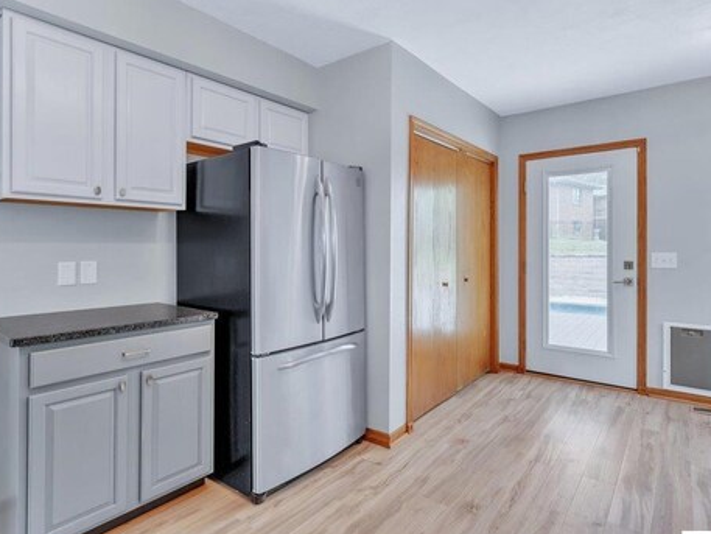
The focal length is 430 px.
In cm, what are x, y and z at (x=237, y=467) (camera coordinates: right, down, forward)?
(-61, 105, 229)

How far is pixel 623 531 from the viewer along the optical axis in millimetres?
1871

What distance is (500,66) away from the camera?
126 inches

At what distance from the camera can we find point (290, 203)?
2.33 metres

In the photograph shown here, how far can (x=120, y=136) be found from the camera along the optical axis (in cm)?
222

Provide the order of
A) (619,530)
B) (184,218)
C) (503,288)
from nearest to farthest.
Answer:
1. (619,530)
2. (184,218)
3. (503,288)

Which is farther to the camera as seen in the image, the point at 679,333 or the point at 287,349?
the point at 679,333

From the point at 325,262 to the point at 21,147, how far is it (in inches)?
58.2

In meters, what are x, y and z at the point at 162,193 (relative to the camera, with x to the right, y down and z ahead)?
(-1.04, -0.40, 2.38)

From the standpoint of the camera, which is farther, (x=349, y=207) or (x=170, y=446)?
(x=349, y=207)

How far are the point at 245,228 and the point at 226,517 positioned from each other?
4.58 ft

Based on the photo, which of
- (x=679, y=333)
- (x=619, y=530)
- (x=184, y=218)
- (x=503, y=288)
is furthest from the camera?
(x=503, y=288)

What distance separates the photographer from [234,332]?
7.58ft

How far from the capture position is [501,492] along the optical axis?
87.3 inches

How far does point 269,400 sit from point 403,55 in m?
2.36

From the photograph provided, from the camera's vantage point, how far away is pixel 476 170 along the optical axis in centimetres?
406

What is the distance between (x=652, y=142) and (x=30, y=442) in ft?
14.9

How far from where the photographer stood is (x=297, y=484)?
2.37m

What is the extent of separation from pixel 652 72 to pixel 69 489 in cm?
449

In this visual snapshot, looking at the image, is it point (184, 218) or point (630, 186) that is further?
point (630, 186)

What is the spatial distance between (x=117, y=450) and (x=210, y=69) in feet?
6.71

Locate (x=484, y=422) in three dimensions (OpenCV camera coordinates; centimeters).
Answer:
(95, 114, 311)

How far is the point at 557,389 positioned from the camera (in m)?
3.78
